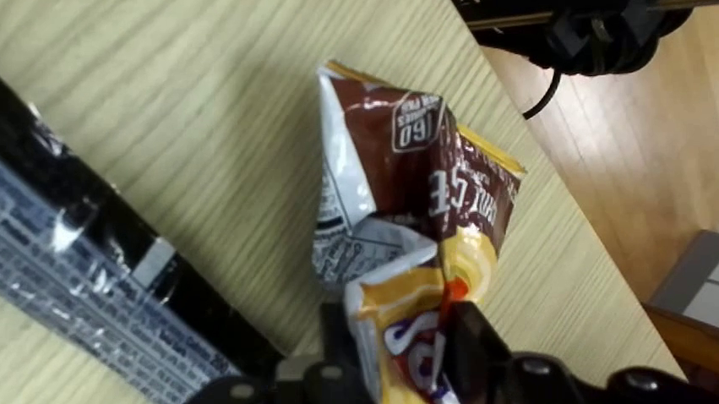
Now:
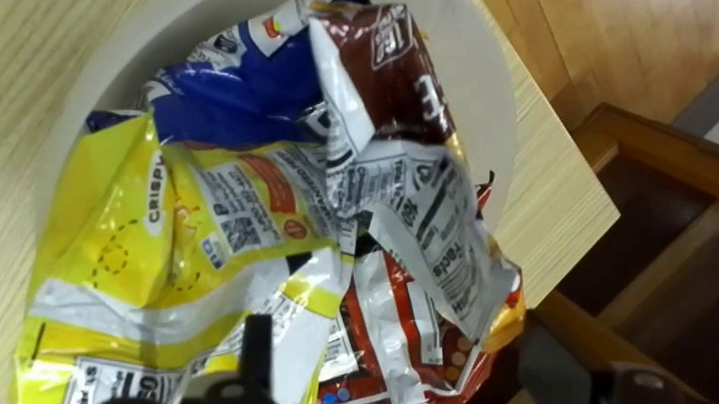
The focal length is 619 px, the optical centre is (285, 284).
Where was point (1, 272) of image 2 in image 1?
out of view
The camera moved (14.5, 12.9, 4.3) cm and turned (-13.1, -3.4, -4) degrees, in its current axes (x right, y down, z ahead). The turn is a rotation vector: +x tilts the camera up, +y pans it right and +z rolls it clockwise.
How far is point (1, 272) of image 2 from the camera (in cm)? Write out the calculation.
In image 1: out of view, so can't triangulate
Depth by eye ≈ 28.9 cm
